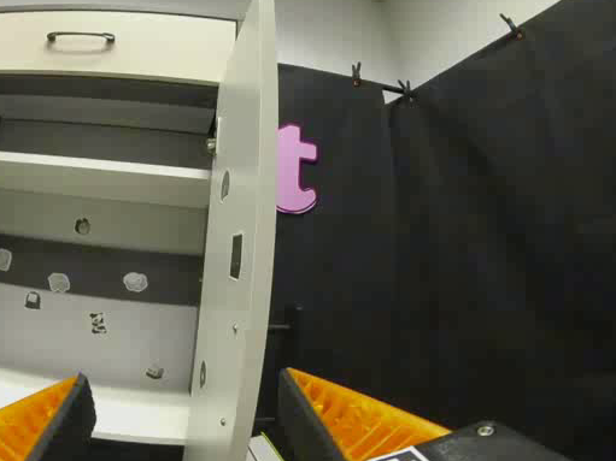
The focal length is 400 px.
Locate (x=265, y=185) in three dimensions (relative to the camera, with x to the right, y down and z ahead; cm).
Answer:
(-3.2, -3.9, 29.4)

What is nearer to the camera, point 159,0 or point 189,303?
point 189,303

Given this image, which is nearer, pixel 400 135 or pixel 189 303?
pixel 189 303

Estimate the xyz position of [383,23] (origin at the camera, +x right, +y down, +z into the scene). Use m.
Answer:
(0.645, -1.554, 2.293)

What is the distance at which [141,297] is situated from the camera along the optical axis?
74.2 cm

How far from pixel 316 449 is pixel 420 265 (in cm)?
110.4

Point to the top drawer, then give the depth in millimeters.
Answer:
[83,45], 485 millimeters

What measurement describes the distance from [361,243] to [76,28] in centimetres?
95.9

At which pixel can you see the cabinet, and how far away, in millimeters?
[83,173], 528 millimeters

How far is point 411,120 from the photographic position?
4.247ft

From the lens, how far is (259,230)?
0.29m

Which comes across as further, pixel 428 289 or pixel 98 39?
pixel 428 289

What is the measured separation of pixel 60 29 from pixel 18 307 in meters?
0.65

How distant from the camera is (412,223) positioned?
1202 millimetres

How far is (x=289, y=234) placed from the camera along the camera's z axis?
1073 millimetres

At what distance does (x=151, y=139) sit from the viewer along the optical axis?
0.77 m

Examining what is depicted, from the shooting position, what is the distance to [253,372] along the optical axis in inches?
10.89

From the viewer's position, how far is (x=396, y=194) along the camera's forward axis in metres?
1.24

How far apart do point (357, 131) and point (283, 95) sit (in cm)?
27.8
